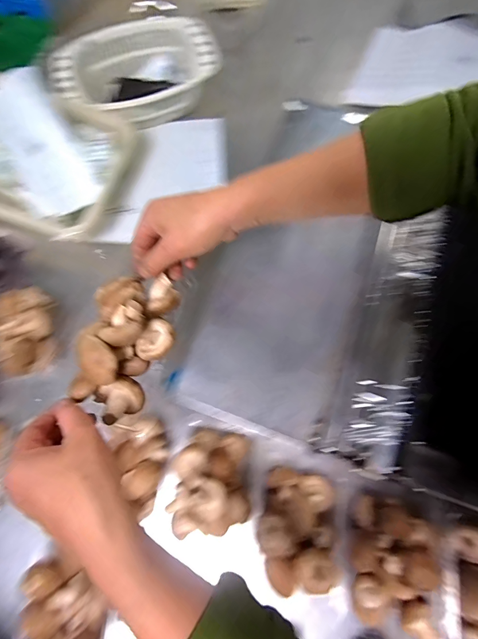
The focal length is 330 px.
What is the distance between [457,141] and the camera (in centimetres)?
26.0

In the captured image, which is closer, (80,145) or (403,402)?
(403,402)

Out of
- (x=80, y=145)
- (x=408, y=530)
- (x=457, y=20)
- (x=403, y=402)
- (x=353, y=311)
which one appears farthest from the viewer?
(x=457, y=20)

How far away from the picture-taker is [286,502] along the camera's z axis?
452 millimetres

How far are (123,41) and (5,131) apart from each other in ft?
1.06

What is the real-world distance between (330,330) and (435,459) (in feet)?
0.68

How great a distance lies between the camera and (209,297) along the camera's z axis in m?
0.40

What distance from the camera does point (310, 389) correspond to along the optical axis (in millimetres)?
385

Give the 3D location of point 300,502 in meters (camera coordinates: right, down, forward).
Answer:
(0.084, 0.250, 0.451)

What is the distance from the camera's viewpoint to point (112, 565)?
0.705ft

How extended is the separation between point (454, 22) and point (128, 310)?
97.1cm

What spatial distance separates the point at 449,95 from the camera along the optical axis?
257mm

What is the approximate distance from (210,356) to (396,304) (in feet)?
0.79

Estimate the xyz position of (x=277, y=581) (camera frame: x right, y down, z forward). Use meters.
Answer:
(0.051, 0.346, 0.436)

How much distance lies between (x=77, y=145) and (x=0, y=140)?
138mm

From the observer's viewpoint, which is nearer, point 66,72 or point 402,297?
point 402,297

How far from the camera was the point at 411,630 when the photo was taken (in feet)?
1.38

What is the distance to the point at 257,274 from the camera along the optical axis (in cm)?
40.6

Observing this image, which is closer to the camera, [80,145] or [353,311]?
[353,311]

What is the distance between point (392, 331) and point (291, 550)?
0.31 metres

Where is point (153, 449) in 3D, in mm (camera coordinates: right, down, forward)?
(-129, 195, 489)

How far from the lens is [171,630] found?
0.709 ft

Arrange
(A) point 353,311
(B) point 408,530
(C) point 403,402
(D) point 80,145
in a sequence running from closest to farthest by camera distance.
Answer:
(C) point 403,402
(A) point 353,311
(B) point 408,530
(D) point 80,145
